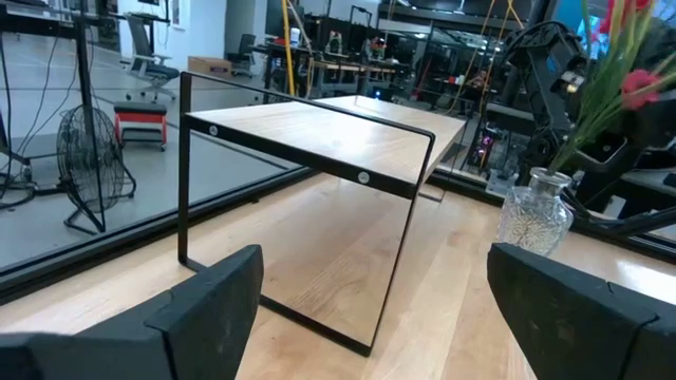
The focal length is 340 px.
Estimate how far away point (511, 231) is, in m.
0.404
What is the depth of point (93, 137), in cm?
157.2
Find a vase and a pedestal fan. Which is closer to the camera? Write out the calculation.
Vase: pixel (536, 216), depth: about 38.0 cm
Pedestal fan: pixel (92, 169), depth: about 156.1 cm
Comparison: 38.0 < 156.1
Answer: vase
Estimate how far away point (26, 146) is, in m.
2.003
